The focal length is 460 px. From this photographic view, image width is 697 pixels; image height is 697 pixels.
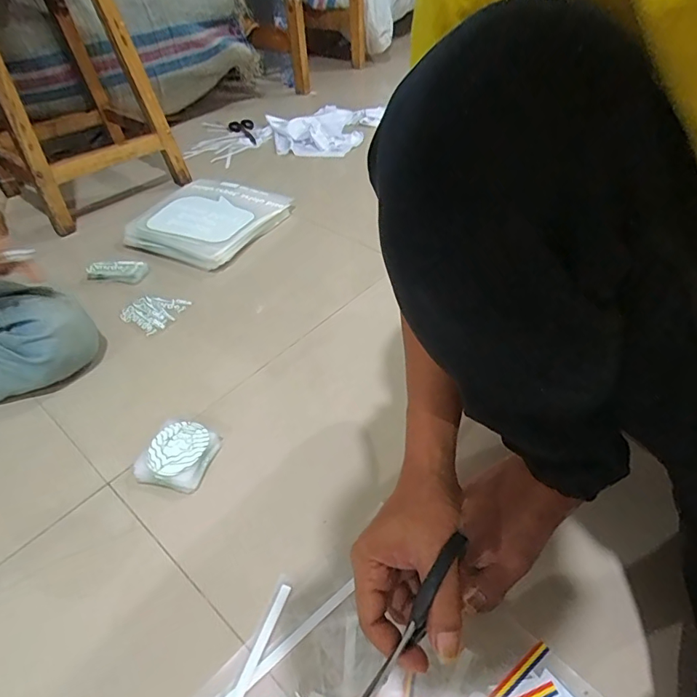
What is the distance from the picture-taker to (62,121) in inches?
43.05

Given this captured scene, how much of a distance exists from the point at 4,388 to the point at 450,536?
0.624 meters

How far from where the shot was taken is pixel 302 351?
0.718 meters

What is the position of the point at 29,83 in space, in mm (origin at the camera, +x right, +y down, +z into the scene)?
(-666, -553, 972)

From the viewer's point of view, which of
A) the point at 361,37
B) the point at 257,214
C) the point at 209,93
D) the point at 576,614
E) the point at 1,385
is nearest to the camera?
the point at 576,614

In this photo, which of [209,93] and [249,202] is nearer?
[249,202]

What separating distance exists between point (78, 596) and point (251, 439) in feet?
0.780

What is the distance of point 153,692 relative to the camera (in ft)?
1.365

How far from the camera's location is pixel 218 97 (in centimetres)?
156.7

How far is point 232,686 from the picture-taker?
41.7 cm

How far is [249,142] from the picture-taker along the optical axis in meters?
1.284

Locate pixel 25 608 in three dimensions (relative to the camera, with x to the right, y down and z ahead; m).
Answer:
(-0.318, 0.257, 0.461)

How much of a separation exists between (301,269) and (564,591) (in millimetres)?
661

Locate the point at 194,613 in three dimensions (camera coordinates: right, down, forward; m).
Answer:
(-0.152, 0.261, 0.458)

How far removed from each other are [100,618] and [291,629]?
7.44 inches

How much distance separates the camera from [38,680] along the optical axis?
16.53 inches

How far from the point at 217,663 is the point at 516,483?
339 mm

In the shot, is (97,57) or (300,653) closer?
(300,653)

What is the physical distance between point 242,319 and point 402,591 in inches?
21.56

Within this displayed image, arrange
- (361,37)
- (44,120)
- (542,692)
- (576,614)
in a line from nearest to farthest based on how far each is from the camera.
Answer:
1. (542,692)
2. (576,614)
3. (44,120)
4. (361,37)

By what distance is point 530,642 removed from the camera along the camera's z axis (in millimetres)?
431

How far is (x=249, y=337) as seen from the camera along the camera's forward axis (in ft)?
2.516

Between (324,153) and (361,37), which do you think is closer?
(324,153)
